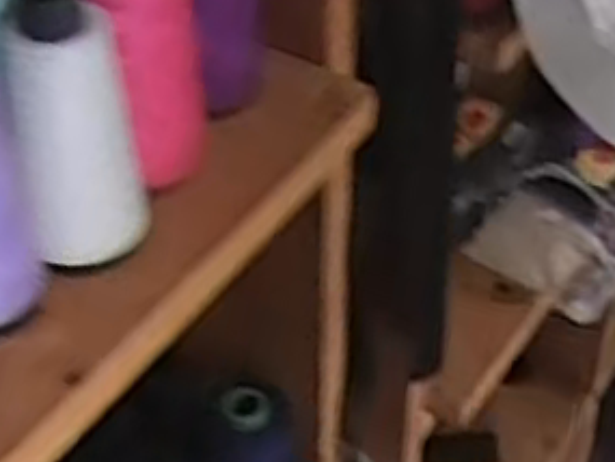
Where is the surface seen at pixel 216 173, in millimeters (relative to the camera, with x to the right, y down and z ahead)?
(-38, -24, 562)

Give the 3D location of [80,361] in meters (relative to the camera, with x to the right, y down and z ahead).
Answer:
(-0.082, 0.047, 0.493)

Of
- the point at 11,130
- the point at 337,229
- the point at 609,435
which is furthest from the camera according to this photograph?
the point at 609,435

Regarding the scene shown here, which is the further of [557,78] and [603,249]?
[603,249]

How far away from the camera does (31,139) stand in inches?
18.59

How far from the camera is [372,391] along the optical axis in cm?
91.6

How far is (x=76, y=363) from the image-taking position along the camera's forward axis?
491mm

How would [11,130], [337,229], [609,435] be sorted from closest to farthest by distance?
1. [11,130]
2. [337,229]
3. [609,435]

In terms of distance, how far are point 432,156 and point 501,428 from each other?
0.596m

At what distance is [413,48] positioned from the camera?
2.252 ft

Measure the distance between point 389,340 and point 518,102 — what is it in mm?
252

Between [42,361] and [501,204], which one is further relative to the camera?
[501,204]

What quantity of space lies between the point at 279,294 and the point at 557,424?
0.554 metres

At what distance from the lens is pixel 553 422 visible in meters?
1.287

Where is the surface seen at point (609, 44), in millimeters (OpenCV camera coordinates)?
(160, -99, 699)

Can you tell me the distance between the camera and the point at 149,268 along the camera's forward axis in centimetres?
52.3

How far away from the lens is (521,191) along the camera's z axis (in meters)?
0.992

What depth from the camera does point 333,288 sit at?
0.731m

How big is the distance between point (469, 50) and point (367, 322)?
22.5cm

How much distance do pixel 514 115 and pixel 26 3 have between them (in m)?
0.632

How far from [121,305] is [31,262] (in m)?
0.038

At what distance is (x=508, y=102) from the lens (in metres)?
1.032

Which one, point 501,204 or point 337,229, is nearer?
point 337,229
